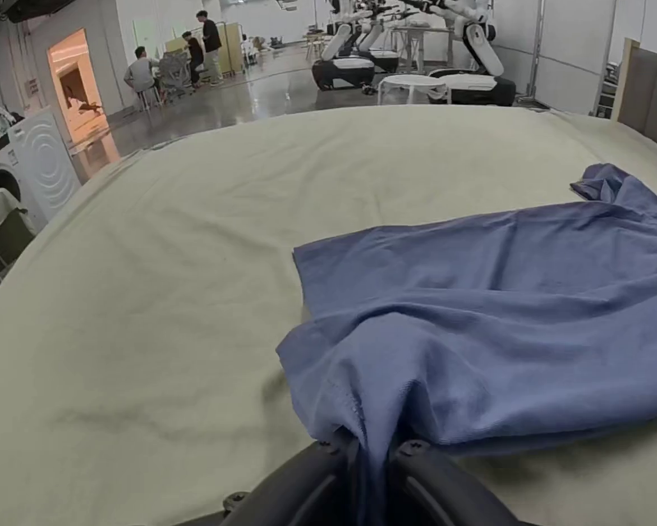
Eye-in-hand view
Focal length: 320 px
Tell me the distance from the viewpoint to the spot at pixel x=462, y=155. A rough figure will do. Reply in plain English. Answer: The depth is 56 cm.
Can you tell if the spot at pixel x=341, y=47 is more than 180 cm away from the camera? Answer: Yes.
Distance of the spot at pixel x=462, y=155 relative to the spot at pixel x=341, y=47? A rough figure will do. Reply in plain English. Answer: approx 360 cm
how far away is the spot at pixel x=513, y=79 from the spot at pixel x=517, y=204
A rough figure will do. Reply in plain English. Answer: I get 384 cm.
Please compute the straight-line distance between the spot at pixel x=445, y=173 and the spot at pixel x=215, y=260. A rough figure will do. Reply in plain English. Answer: About 38 cm.
